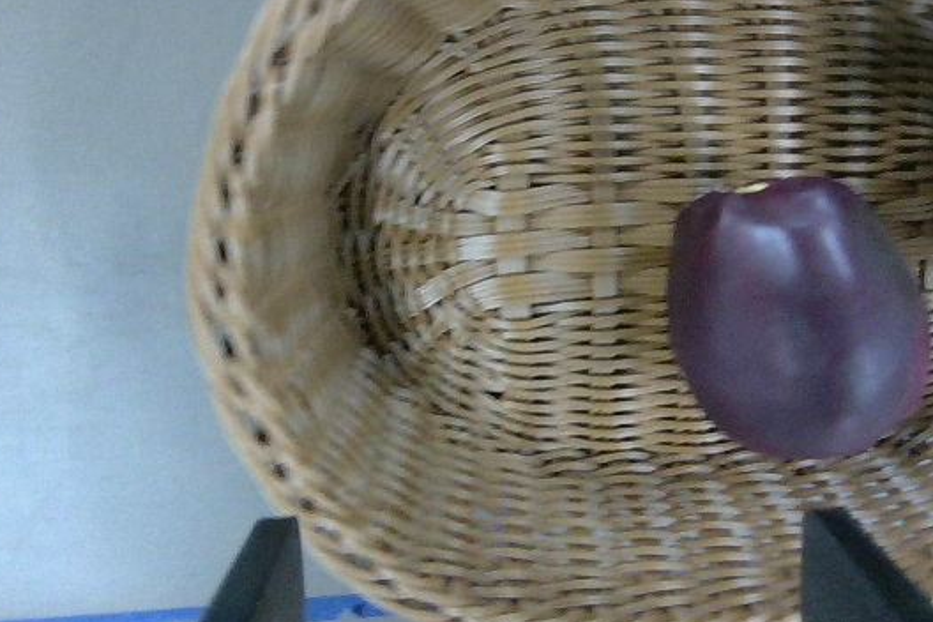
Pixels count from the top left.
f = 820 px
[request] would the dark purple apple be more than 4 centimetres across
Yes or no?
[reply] yes
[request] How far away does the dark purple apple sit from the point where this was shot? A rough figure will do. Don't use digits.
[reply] twenty-four centimetres
